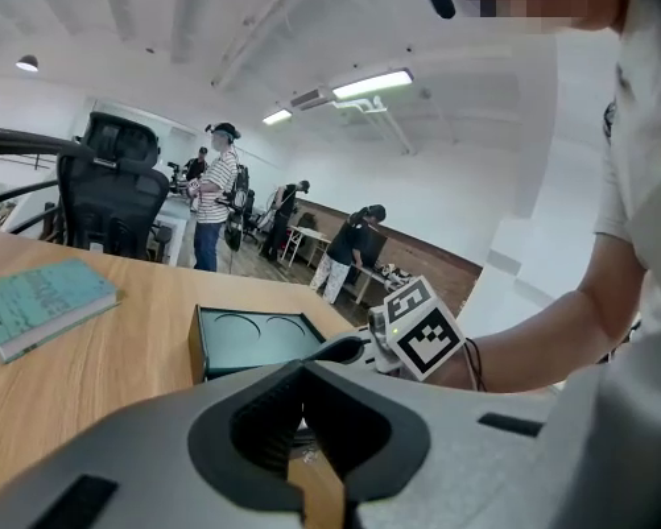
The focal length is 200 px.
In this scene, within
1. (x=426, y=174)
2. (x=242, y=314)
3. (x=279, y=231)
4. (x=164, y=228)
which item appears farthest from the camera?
(x=279, y=231)

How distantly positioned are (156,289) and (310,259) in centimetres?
410.4

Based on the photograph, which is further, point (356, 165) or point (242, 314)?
point (356, 165)

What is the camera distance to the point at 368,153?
375.5 cm

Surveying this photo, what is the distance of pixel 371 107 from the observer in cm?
230.1

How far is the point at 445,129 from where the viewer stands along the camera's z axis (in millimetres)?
2598

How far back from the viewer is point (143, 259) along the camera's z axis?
71.4 centimetres

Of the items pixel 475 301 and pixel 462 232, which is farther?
pixel 462 232

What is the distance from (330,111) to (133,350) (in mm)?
4417

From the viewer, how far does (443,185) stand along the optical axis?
9.294 ft

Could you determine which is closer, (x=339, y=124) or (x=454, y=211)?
(x=454, y=211)

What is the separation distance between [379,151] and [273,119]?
2357 millimetres

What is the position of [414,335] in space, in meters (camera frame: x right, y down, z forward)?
(0.080, 0.066, 0.179)

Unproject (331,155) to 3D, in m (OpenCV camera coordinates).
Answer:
(0.090, -2.587, 4.408)

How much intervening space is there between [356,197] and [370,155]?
0.91 m

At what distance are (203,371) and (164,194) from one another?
31.06 inches

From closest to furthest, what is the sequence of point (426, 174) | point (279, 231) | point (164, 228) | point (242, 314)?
point (242, 314) → point (164, 228) → point (426, 174) → point (279, 231)

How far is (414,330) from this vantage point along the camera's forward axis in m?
0.18

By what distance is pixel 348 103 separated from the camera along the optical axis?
2385 millimetres

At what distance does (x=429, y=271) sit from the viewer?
2.90 m

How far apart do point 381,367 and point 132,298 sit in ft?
1.59

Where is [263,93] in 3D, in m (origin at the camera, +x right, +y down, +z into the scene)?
(-1.376, -3.945, 3.540)

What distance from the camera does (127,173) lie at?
1.559ft
